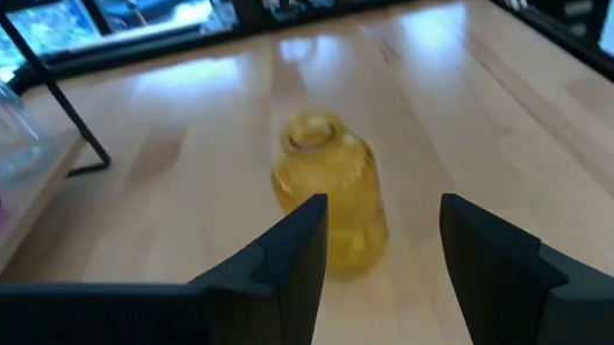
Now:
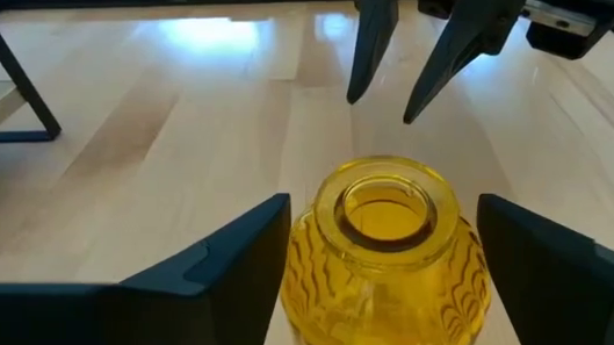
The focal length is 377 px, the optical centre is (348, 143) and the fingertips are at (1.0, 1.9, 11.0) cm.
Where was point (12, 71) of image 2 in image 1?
[76, 121]
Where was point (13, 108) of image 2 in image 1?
[80, 149]
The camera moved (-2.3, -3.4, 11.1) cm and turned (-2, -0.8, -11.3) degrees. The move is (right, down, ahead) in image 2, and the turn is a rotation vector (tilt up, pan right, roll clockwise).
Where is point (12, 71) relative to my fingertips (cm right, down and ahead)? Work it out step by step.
In image 1: (76, 121)
Lens distortion: small
Corrected for the turn = (76, 121) rotated by (2, 0.8, 11.3) degrees = (93, 56)
Parallax in x = 93 - 12 = 81 px
Pixels from centre = 93 - 348 = -255 px
Depth = (focal length × move right - pixels from centre × move ahead) / parallax = (377 × (-2.3) - (-255) × 11.1) / 81 = (-867.1 - (-2830.5)) / 81 = 1963.4 / 81 = 24.2 cm
Right of the camera ≈ -21.9 cm
Down from the camera ≈ -4.7 cm
Offset = (right, down, depth) - fingertips = (-21.9, -4.7, 24.2) - (1.0, 1.9, 11.0) = (-22.9, -6.6, 13.2) cm
Between the fingers? no
